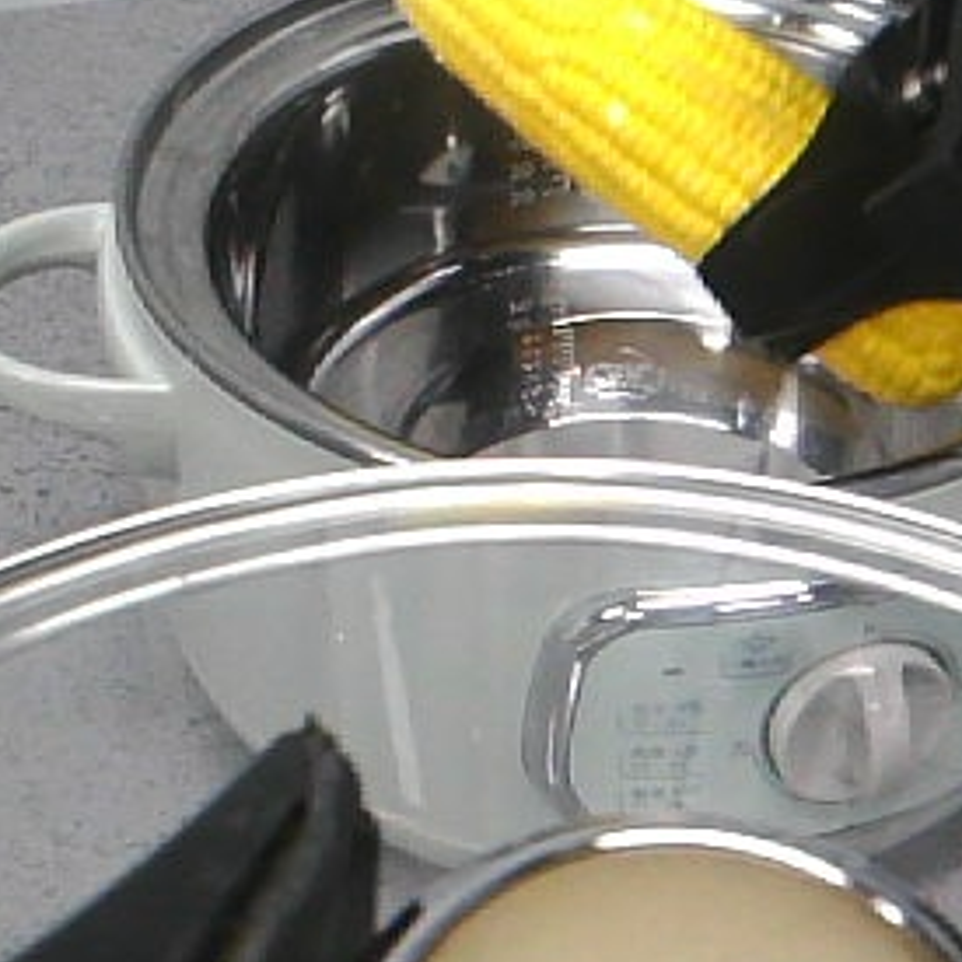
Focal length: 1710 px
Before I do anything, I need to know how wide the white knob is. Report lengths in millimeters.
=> 35
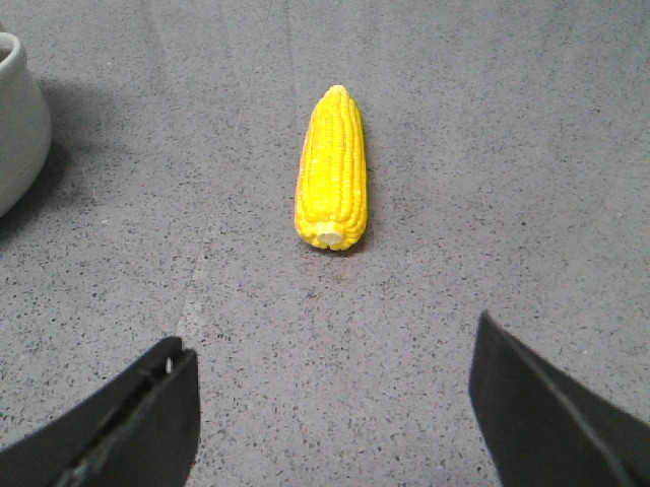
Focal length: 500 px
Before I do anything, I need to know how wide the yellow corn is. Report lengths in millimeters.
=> 48
